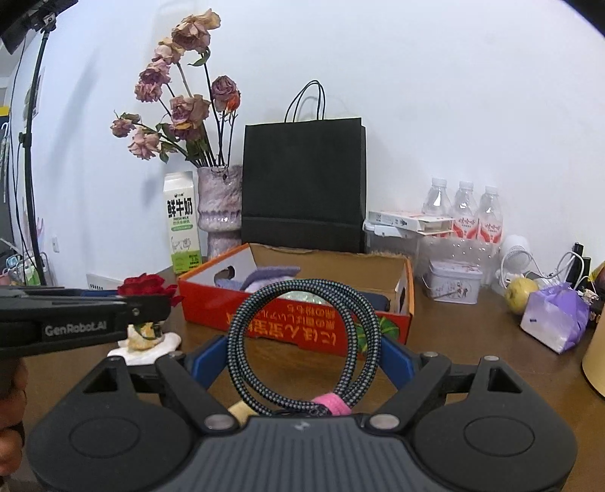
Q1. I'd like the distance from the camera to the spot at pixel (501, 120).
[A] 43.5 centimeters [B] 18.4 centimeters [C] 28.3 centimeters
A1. [A]

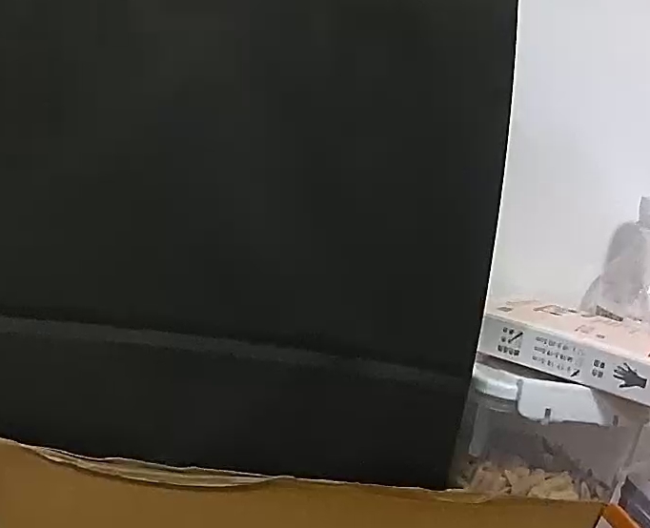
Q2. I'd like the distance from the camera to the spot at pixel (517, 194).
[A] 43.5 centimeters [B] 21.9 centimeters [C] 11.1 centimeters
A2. [A]

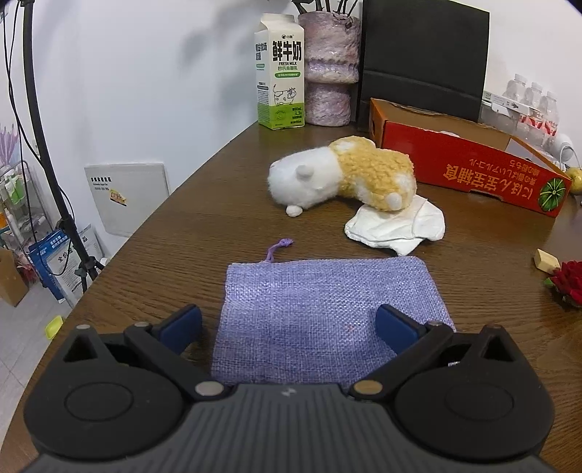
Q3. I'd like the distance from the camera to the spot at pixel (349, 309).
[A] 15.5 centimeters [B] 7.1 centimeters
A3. [A]

